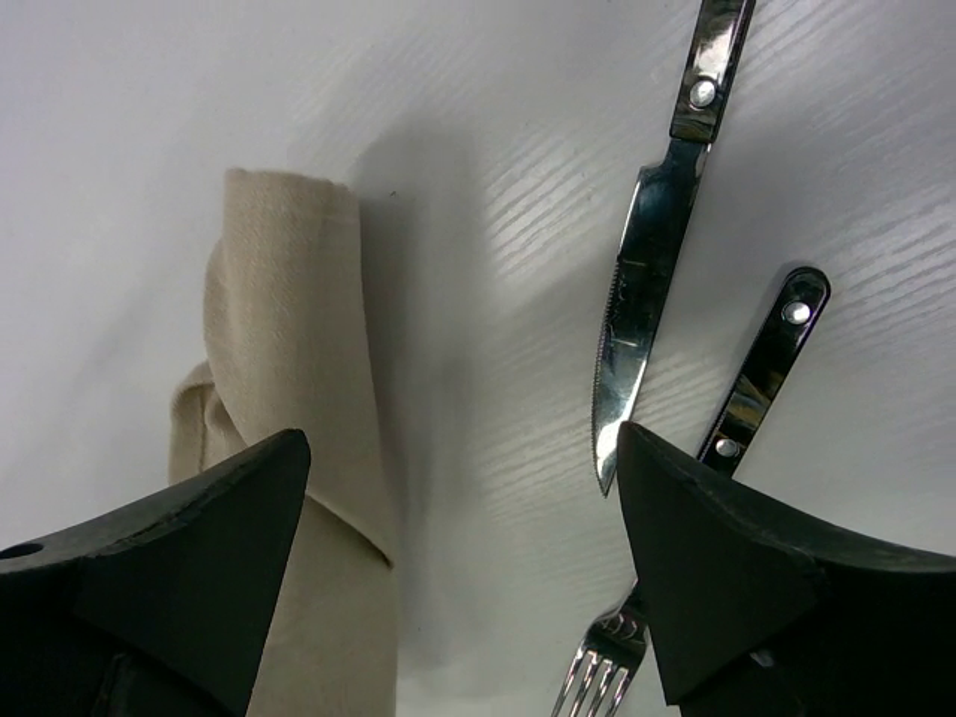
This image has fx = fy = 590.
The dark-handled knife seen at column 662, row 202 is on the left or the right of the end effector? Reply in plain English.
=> The dark-handled knife seen at column 662, row 202? right.
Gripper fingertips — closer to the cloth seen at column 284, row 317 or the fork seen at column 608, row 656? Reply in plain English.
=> Pretty sure it's the cloth.
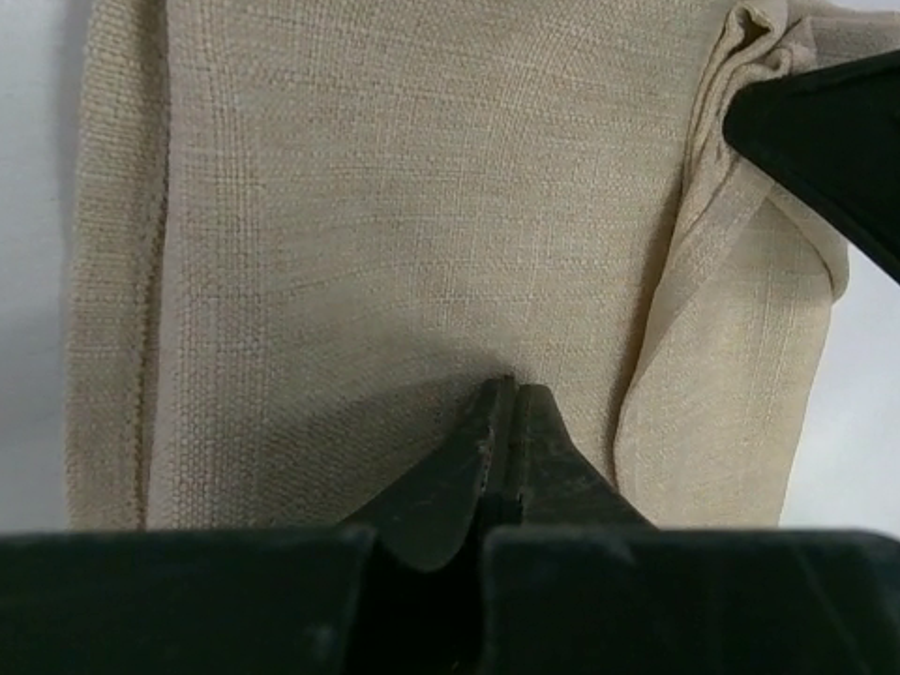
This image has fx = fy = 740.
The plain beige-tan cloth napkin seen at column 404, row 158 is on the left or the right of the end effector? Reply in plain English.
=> The plain beige-tan cloth napkin? left.
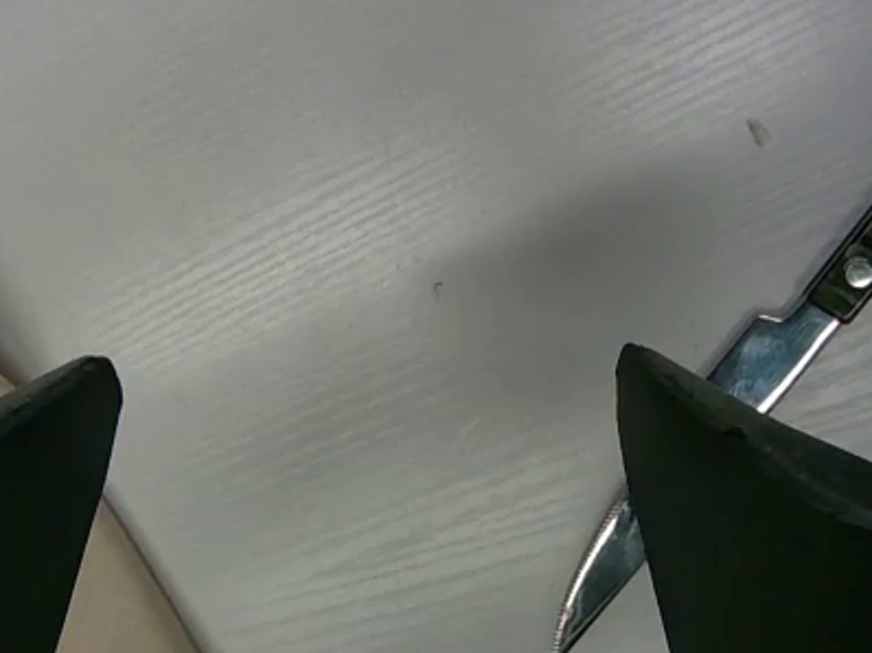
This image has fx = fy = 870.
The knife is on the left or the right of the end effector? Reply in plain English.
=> The knife? right.
